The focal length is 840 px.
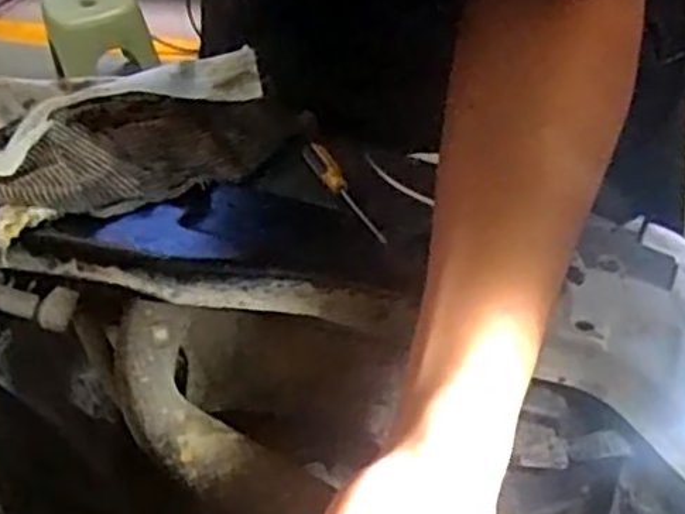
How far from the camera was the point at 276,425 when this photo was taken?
1.767 feet

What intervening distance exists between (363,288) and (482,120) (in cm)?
11.7

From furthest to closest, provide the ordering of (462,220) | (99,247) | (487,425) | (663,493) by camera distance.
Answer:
(99,247), (663,493), (462,220), (487,425)

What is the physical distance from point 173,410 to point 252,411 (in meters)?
0.10

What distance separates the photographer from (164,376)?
0.47 m

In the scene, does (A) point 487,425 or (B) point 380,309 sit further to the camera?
(B) point 380,309

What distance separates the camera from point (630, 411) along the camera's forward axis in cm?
39.9

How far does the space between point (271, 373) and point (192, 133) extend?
171 millimetres

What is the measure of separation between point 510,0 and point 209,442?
0.28 meters

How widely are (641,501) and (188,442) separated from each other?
24.6 cm

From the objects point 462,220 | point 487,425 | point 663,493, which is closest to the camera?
point 487,425

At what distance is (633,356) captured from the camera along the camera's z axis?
40.7 cm

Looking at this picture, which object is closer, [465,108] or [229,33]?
[465,108]

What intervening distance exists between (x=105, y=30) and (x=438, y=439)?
2.11m

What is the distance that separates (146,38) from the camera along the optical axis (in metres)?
2.24

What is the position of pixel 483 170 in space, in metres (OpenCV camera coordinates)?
(0.063, -0.039, 0.374)

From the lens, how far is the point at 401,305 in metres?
0.46

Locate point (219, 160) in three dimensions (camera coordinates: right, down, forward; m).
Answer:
(-0.082, -0.065, 0.566)

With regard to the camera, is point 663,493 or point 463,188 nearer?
point 463,188

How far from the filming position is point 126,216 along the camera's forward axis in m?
0.49

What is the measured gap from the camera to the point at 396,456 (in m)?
0.32

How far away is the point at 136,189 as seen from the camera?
0.51 metres

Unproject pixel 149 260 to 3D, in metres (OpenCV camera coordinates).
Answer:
(-0.107, 0.002, 0.468)
